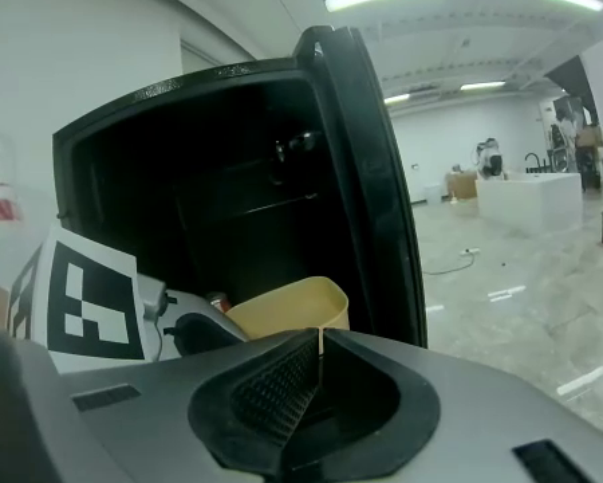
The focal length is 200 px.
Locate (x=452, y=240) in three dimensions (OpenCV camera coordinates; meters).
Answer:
(1.771, 0.014, 2.024)

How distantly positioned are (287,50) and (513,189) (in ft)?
10.588

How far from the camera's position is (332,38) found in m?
0.152

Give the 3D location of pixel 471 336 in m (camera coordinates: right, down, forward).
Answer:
(0.880, 0.524, 0.819)

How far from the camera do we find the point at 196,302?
0.183 meters

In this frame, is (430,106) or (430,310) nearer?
(430,310)

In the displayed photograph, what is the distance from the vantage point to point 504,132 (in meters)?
3.018

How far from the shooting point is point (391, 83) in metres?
3.015

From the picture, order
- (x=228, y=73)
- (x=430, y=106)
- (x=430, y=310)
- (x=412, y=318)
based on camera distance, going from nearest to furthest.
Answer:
1. (x=228, y=73)
2. (x=412, y=318)
3. (x=430, y=310)
4. (x=430, y=106)

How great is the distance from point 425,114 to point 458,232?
3.436 meters

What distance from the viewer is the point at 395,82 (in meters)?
2.980

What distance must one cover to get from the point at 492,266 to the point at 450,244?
2.330 feet

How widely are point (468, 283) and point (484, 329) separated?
515 millimetres

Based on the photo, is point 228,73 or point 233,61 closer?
point 228,73

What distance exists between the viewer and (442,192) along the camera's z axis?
4.078 metres

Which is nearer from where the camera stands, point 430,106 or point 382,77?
point 382,77

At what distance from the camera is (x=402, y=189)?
0.183 m

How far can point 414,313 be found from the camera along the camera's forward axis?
211mm

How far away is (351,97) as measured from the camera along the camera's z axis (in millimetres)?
171

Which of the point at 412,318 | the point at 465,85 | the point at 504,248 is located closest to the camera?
the point at 412,318

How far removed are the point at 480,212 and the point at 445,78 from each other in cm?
272.7

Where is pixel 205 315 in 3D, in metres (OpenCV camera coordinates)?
(-0.090, 0.069, 0.179)

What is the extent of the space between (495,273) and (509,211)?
127.3 cm
